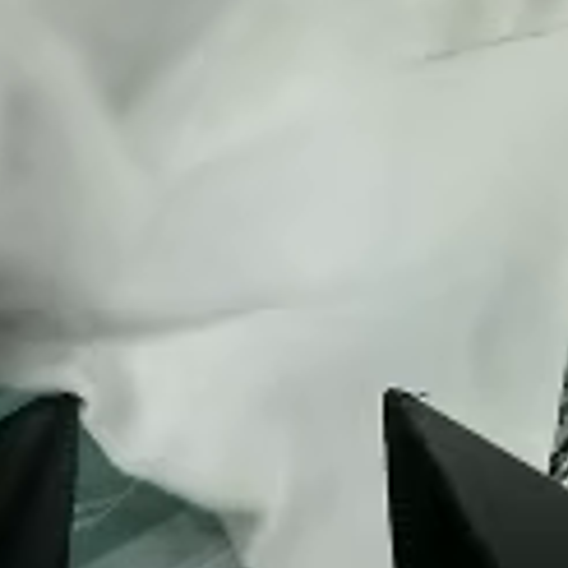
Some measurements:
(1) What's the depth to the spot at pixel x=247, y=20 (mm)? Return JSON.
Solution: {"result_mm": 149}
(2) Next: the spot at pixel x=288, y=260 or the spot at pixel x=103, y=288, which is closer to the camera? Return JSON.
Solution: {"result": "spot at pixel x=103, y=288"}
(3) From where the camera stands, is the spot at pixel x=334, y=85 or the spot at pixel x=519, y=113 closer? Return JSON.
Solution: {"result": "spot at pixel x=334, y=85"}
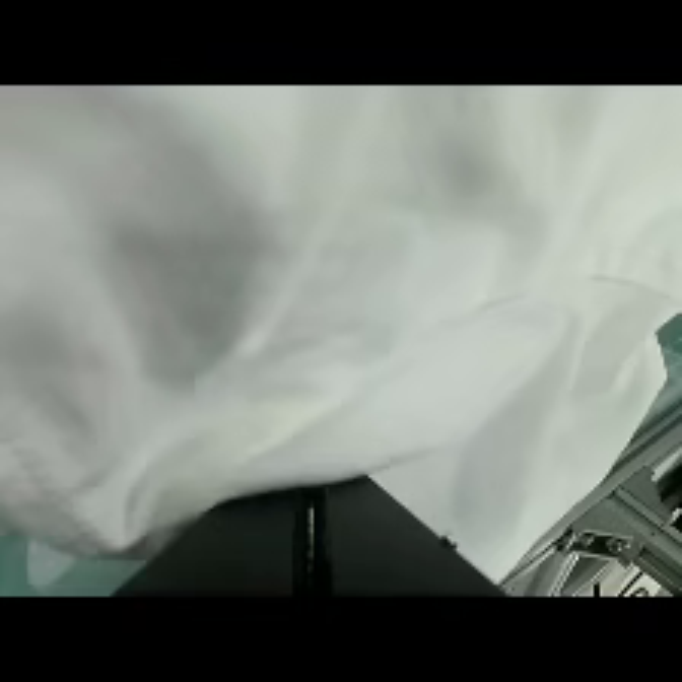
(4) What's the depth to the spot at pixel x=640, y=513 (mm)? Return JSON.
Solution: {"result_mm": 406}
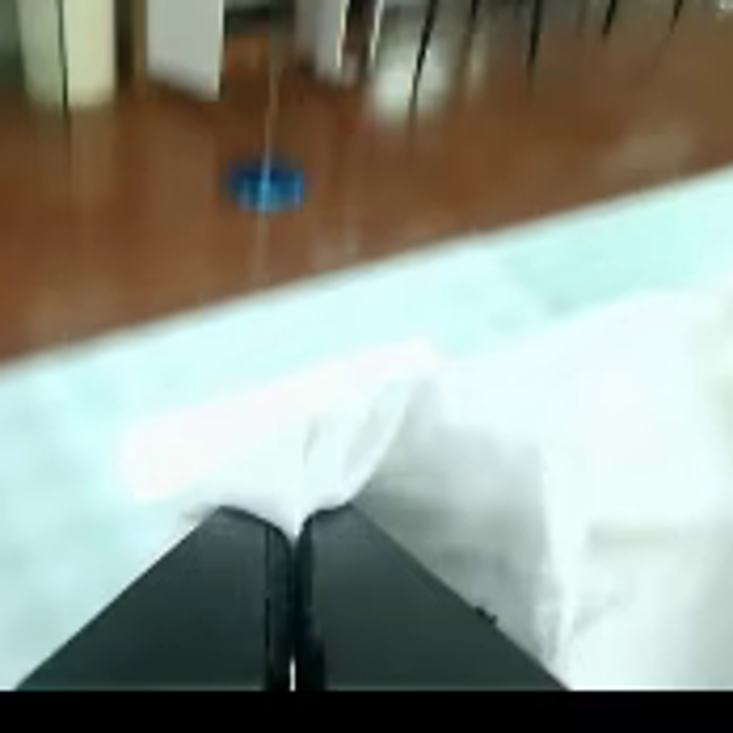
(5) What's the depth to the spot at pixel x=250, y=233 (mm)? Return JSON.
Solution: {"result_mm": 1794}
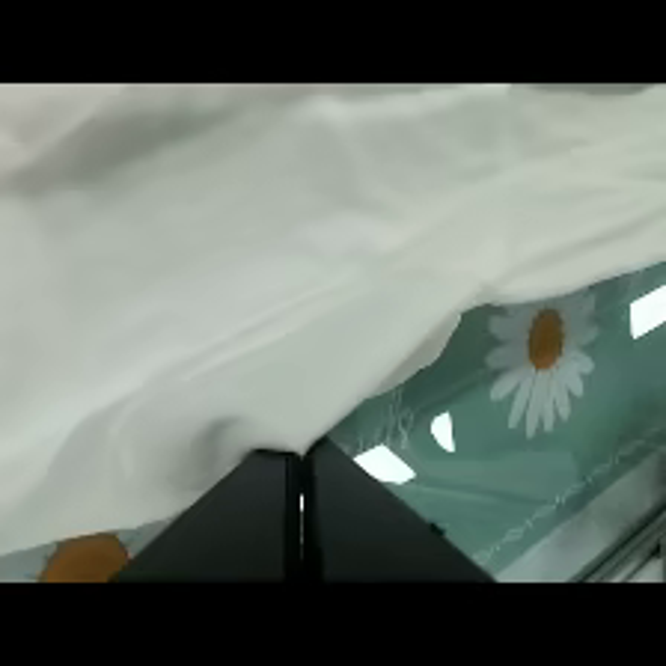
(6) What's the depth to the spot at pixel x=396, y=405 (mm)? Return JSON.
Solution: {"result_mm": 388}
